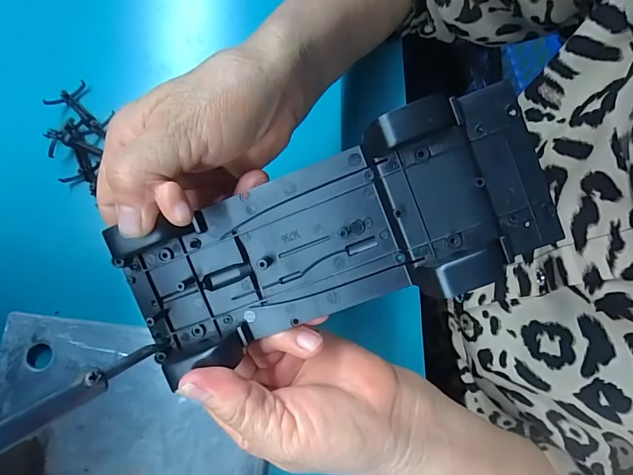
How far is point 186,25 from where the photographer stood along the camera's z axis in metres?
0.36

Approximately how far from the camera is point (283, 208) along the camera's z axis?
0.19 m

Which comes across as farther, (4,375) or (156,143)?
(4,375)

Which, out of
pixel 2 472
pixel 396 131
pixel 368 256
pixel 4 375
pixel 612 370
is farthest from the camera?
pixel 4 375

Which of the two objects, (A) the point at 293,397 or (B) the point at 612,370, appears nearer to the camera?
(A) the point at 293,397

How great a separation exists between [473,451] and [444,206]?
0.15 meters

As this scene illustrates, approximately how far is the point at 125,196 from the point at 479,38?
0.941ft

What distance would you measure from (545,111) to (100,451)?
37.1cm

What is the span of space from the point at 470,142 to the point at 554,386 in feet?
0.55

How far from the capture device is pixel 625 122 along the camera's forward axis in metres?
0.19

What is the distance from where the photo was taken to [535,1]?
0.840 ft

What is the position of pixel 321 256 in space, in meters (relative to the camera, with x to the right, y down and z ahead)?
(0.002, 0.009, 0.189)

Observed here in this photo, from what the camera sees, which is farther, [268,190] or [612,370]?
[612,370]

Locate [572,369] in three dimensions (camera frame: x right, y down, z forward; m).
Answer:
(0.150, 0.077, 0.232)

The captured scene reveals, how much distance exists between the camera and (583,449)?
245 millimetres

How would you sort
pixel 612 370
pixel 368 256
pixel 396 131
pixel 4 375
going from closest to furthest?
pixel 396 131 < pixel 368 256 < pixel 612 370 < pixel 4 375

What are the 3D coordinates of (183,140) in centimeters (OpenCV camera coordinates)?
(-5.5, -4.0, 16.8)

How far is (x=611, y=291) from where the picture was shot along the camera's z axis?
0.21 metres

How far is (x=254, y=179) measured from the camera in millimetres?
199

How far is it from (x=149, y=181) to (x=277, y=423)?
0.12 m

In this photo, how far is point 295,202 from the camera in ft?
0.61

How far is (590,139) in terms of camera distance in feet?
0.68

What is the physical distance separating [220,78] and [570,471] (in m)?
0.30
